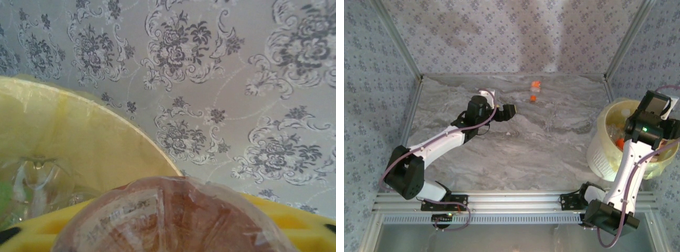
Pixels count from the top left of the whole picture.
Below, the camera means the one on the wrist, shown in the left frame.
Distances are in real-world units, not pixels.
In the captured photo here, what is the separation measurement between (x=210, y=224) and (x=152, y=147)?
4.09 inches

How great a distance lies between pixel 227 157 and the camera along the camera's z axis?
184 mm

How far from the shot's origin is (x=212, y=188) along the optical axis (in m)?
0.073

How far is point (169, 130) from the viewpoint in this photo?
199 mm

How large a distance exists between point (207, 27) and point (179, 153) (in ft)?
0.393

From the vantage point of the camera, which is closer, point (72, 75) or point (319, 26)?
point (319, 26)

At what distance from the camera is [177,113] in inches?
7.21

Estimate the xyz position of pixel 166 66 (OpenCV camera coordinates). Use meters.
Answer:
(-0.002, -0.047, 0.162)

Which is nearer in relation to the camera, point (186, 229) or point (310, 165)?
point (186, 229)

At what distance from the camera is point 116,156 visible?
0.188 meters

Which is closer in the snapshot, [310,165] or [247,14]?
[247,14]

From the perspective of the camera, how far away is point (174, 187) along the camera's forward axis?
0.238 feet

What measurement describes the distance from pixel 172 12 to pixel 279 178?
0.155m

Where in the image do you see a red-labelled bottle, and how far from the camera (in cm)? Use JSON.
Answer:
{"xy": [168, 215], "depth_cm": 6.7}

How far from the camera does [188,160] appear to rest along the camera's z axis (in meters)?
0.210

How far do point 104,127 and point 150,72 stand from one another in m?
0.059

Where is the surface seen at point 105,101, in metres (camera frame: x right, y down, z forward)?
(-0.067, -0.026, 0.218)

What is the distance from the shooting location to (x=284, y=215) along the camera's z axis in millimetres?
70
